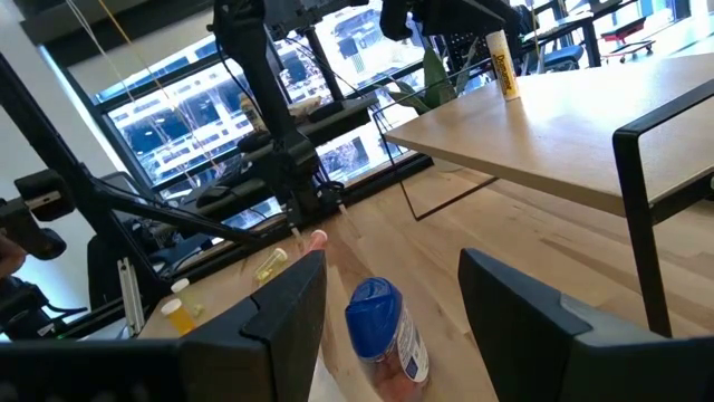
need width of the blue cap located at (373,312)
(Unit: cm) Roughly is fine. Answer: 4 cm
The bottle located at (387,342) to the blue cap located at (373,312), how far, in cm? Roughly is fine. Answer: 2 cm
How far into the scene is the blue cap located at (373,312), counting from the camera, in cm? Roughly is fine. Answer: 26 cm
